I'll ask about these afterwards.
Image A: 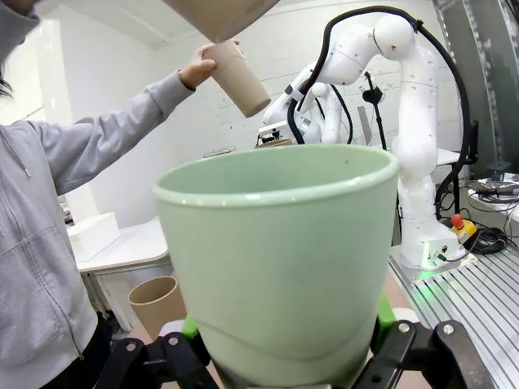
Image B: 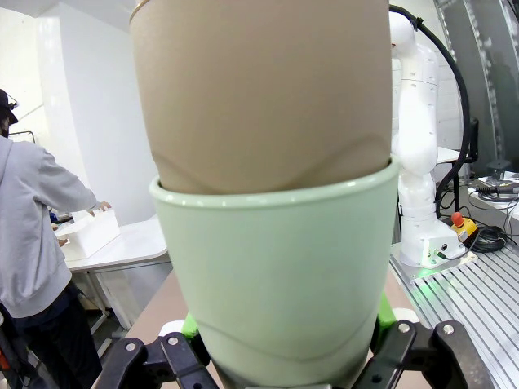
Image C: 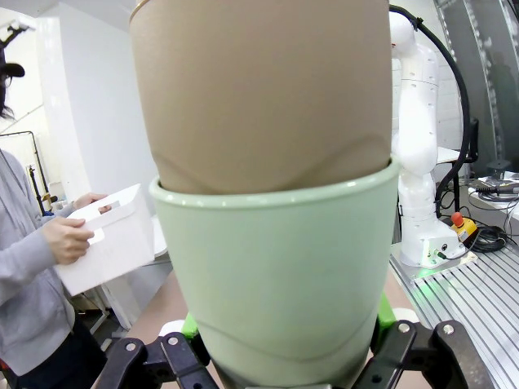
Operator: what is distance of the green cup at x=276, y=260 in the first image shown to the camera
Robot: 0.07 metres
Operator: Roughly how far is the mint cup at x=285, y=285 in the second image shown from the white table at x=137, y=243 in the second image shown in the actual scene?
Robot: 1.38 metres
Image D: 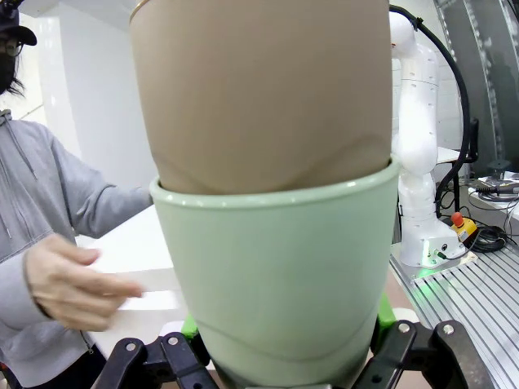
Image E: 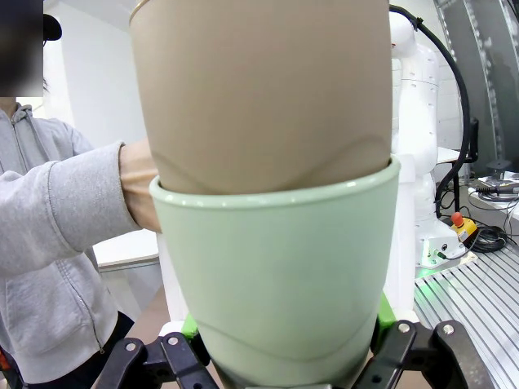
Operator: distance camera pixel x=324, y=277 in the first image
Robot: 0.07 metres
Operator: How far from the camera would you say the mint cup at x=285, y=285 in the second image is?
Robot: 0.07 metres
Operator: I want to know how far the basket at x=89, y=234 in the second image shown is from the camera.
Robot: 1.29 metres
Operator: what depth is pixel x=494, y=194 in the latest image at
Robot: 0.86 metres
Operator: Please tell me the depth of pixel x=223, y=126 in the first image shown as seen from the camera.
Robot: 3.54 metres
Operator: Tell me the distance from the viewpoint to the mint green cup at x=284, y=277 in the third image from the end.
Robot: 0.07 metres
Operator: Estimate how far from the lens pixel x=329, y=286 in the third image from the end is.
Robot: 0.07 metres
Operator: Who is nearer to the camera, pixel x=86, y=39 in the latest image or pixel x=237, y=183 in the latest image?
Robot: Pixel x=237, y=183 in the latest image
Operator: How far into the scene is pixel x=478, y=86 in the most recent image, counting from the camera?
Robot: 2.61 metres
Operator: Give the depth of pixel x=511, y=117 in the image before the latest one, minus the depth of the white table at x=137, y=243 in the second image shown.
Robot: 0.98 metres
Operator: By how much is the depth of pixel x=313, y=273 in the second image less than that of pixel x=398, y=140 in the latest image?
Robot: 0.64 metres
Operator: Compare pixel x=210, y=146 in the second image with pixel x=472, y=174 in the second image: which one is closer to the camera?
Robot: Pixel x=210, y=146 in the second image
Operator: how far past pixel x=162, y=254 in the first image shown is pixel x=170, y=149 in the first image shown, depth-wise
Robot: 2.25 metres
